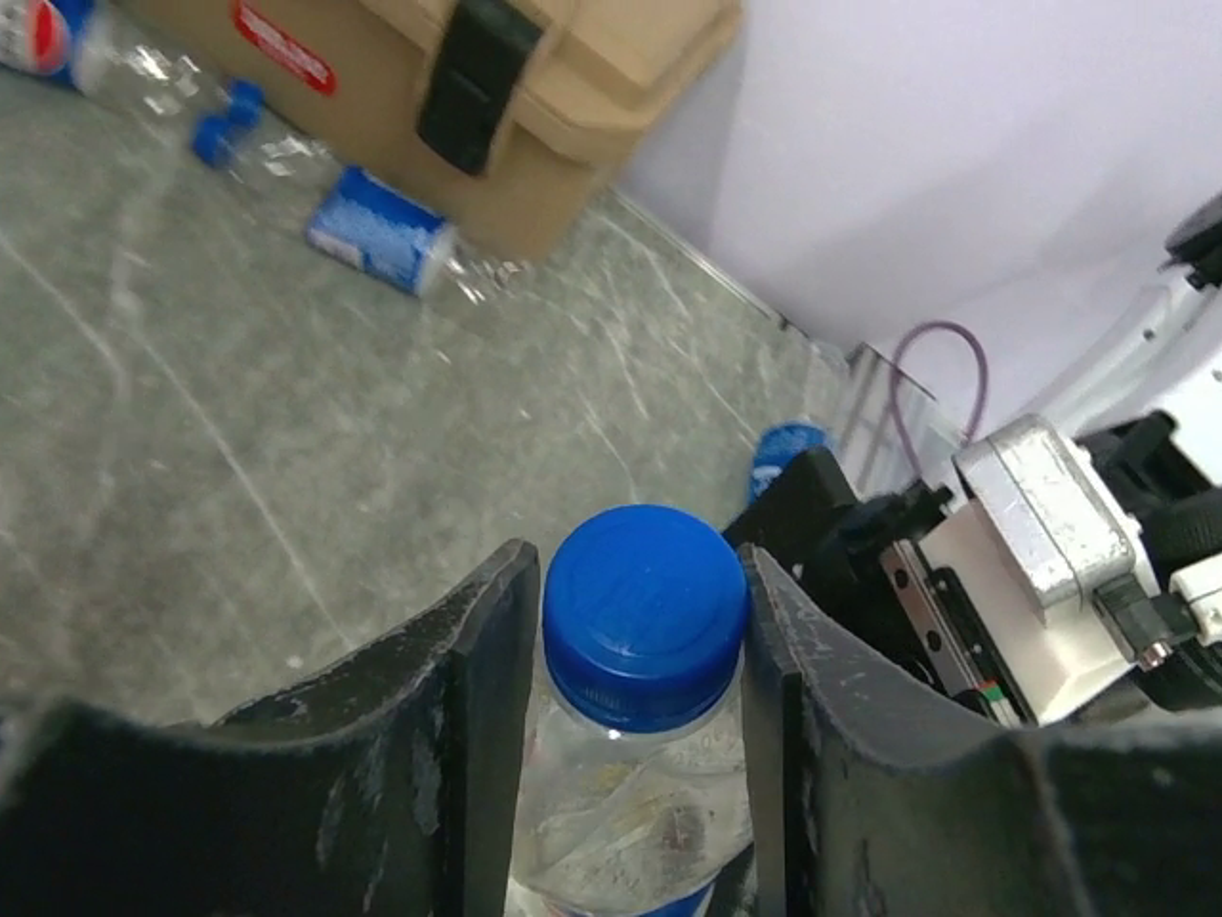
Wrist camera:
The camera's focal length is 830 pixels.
Suppose the image were accidentally flipped horizontally. Would the blue cap at (646, 600) then show up to the left or right of the bottle at (316, 195)?
[A] right
[B] left
B
In normalised coordinates running from -1 at the right edge to +1 at the left edge, is the bottle at (316, 195)'s horizontal coordinate negative or positive?
[A] positive
[B] negative
A
Is it true that the blue cap at (646, 600) is closer to the camera than the bottle at (316, 195)?
[A] no
[B] yes
B
With image rows numbered from the top starting at zero, is the row number of the blue cap at (646, 600) smaller than that of the bottle at (316, 195)?
[A] no
[B] yes
A
